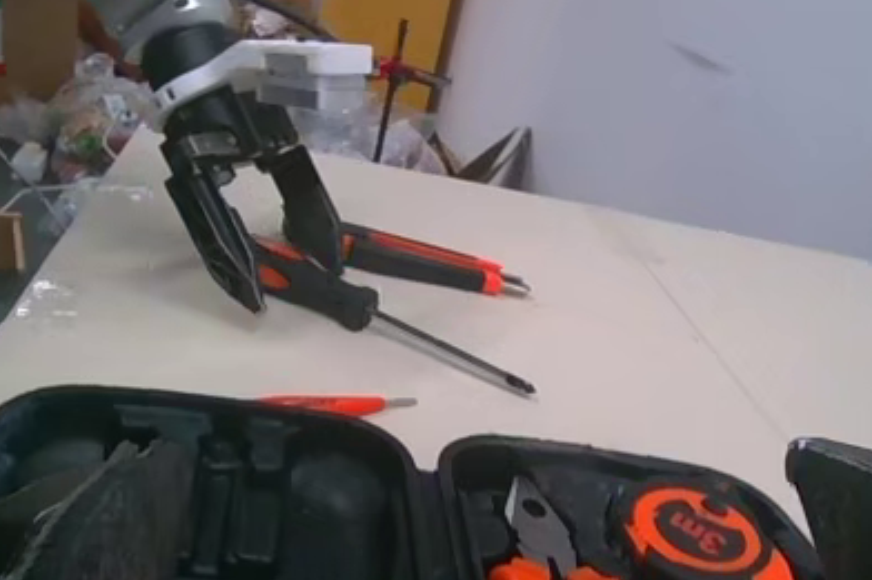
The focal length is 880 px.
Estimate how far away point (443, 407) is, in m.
0.41
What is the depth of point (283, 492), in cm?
30.2
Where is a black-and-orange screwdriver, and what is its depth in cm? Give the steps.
Position in the image: (292, 276)
Edge pixels: (257, 259), (528, 395)
Apparent size = √((528 − 257)² + (395 − 259)²) = 303 px
Physical size ≈ 15.6 cm
Distance = focal length × physical size / apparent size = 880 × 15.6 / 303 = 45.3 cm
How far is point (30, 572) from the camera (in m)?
0.06
